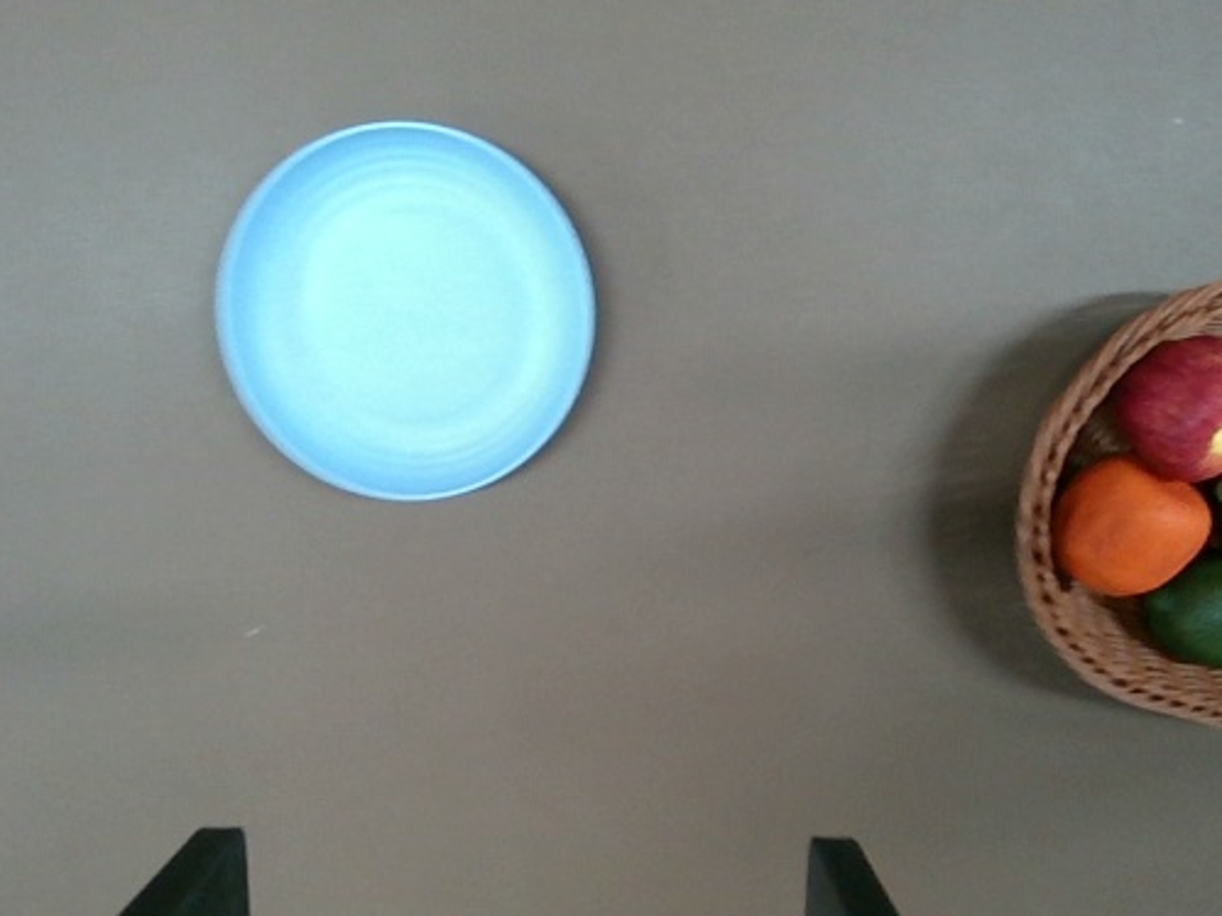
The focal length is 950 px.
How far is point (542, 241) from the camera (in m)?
0.508
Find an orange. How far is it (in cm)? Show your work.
Pixel: (1132, 527)
Edge pixels: (1062, 498), (1189, 561)
Span in pixels = √((1189 − 1062)² + (561 − 498)²) = 142 px
Physical span ≈ 7.2 cm
Depth = focal length × physical span / span in pixels = 950 × 7.2 / 142 = 48.2 cm
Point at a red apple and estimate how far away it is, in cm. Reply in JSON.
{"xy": [1203, 400], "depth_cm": 46.0}
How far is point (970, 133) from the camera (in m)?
0.516
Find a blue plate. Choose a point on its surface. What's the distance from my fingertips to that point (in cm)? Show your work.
Where the fingertips would meet: at (528, 891), depth ≈ 16.4 cm
Blue plate: at (402, 290), depth ≈ 52.3 cm
Ahead = object depth − fingertip depth = 52.3 − 16.4 = 35.9 cm
Right of the fingertips ≈ -9.2 cm
Down from the fingertips ≈ -19.6 cm
Total distance = √(ahead² + right² + down²) = √(35.9² + (-9.2)² + (-19.6)²) = 41.9 cm
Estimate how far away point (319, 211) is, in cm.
50.9
